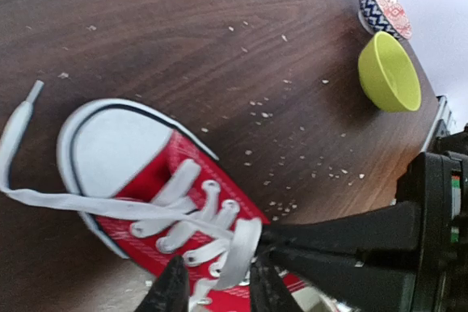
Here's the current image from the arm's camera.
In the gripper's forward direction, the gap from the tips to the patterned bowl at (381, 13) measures 297 millimeters.
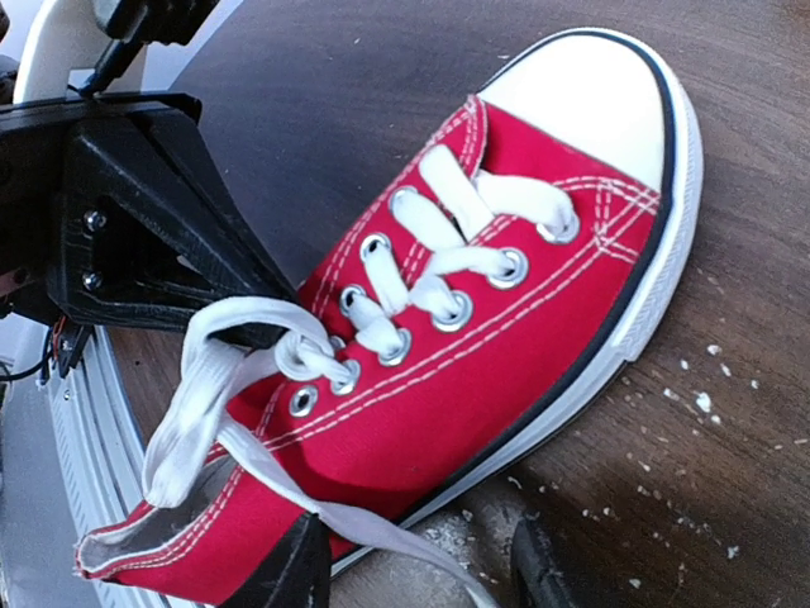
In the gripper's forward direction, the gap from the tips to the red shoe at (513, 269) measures 28 millimeters.
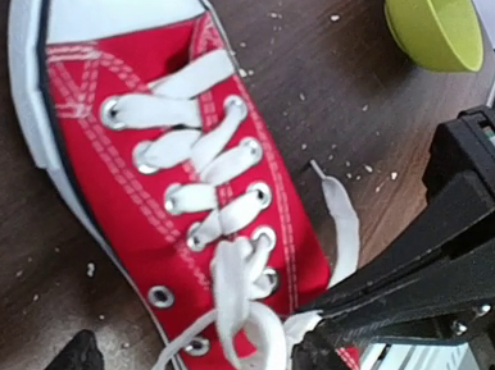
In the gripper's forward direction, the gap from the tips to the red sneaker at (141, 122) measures 54 millimeters.
